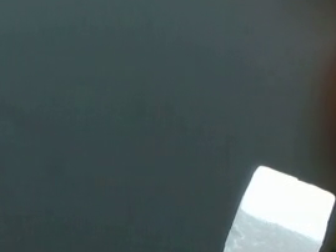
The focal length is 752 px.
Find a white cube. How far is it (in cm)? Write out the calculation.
Location: (279, 225)
Endpoints: (236, 211), (321, 243)
Size in the image = sqrt((321 - 236)^2 + (243 - 211)^2) = 91 px
True size: about 3.7 cm
Distance = focal length * true size / size in the image = 752 * 3.7 / 91 = 30.6 cm
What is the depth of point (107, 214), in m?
0.362
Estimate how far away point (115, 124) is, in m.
0.410
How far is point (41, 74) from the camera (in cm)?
43.7
